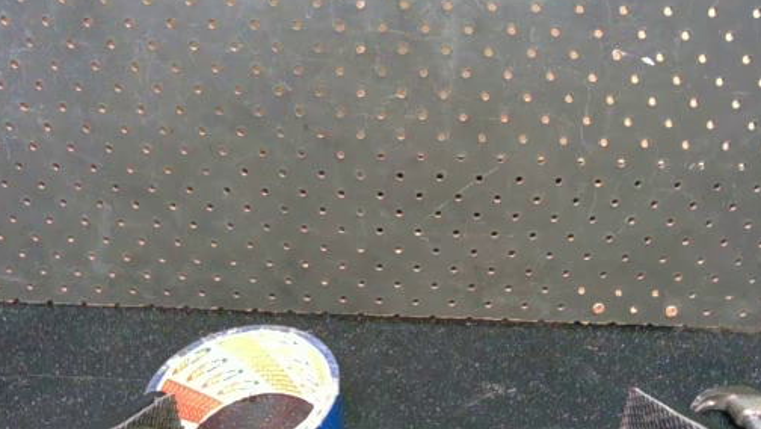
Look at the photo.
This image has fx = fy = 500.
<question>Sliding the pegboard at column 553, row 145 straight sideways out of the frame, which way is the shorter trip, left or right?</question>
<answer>right</answer>
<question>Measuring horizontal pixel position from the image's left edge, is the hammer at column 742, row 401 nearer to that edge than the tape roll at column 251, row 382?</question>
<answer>no</answer>
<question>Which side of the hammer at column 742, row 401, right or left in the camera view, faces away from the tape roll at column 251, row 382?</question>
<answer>right</answer>
